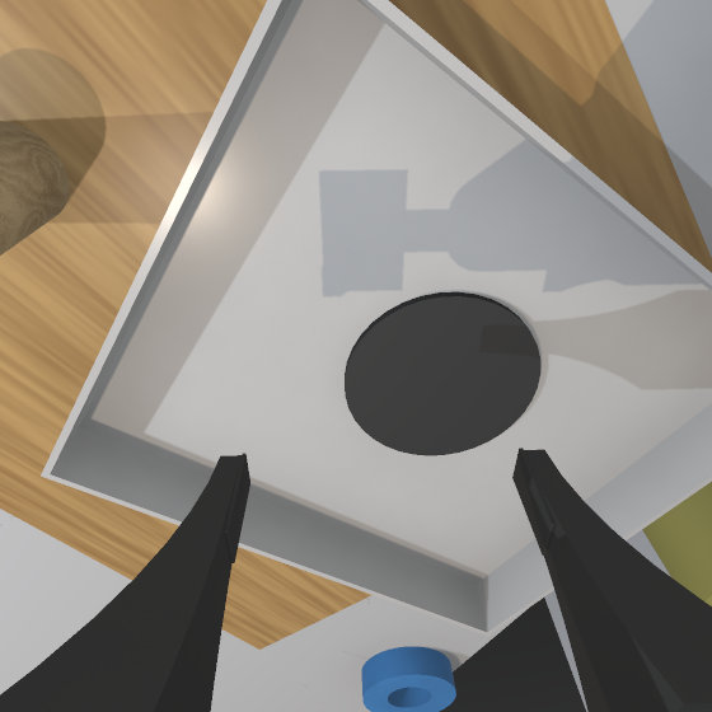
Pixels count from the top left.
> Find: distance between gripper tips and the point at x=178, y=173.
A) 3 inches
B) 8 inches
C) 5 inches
C
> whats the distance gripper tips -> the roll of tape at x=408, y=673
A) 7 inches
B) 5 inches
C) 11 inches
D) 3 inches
C
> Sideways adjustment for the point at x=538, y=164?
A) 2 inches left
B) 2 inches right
B
